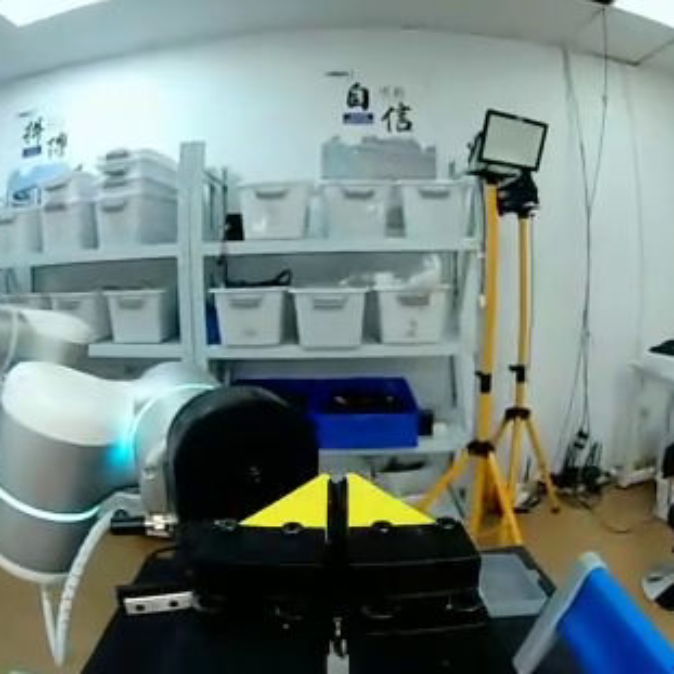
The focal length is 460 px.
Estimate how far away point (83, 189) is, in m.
1.783
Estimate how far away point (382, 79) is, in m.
2.234
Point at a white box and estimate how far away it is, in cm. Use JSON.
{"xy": [328, 310], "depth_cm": 172.2}
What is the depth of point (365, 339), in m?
1.868
